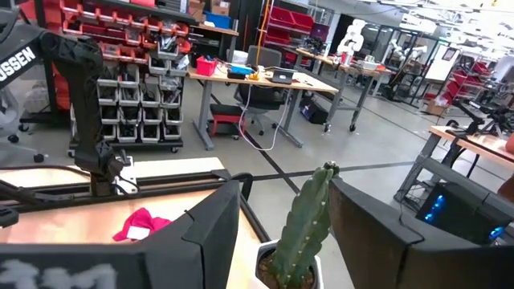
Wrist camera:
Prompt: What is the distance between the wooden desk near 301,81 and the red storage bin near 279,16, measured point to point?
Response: 274.0cm

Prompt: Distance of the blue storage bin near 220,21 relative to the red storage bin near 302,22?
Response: 169.1cm

